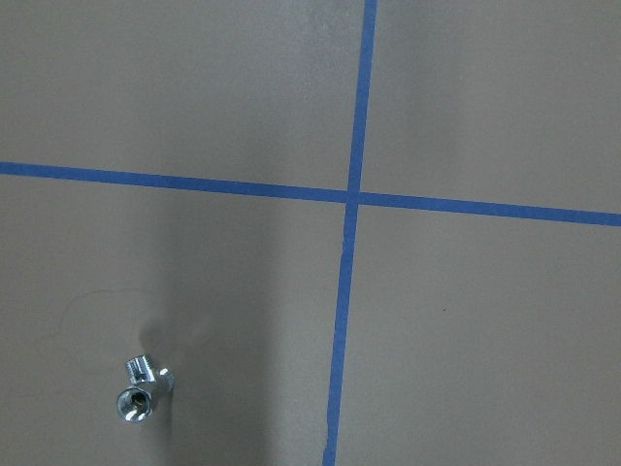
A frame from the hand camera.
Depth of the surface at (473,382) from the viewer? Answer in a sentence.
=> Seen from the camera, the surface at (473,382) lies at a depth of 37.1 cm.
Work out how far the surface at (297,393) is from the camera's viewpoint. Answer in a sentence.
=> The range from the camera to the surface at (297,393) is 37.2 cm.
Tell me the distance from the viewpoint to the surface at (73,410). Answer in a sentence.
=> The surface at (73,410) has a depth from the camera of 37.3 cm.
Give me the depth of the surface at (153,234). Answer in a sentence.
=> The camera sees the surface at (153,234) at a depth of 37.1 cm.
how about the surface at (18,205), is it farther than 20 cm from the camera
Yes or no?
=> Yes
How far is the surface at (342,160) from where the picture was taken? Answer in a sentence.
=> From where the picture was taken, the surface at (342,160) is about 37.0 cm away.
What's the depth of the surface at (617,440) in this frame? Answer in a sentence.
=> Relative to the camera, the surface at (617,440) sits at a depth of 37.1 cm.
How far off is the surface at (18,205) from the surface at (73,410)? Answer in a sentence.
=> Measured in 3D, the distance from the surface at (73,410) to the surface at (18,205) is 17.7 cm.
